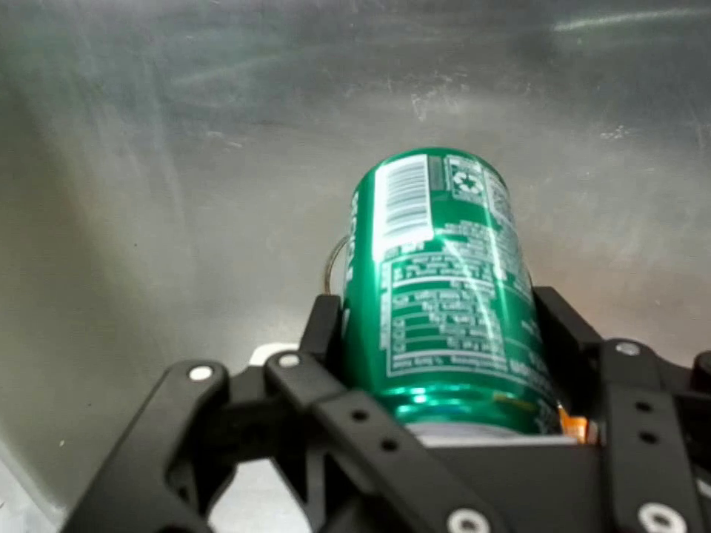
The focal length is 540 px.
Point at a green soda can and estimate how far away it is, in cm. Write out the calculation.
Pixel: (439, 281)
Opposite edges: (344, 321), (530, 282)
Size in the image = sqrt((530 - 344)^2 + (321 - 282)^2) = 190 px
True size ≈ 5.2 cm
Distance = focal length * true size / size in the image = 540 * 5.2 / 190 = 14.8 cm
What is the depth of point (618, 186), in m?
0.231
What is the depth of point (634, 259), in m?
0.248
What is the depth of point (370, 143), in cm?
24.2
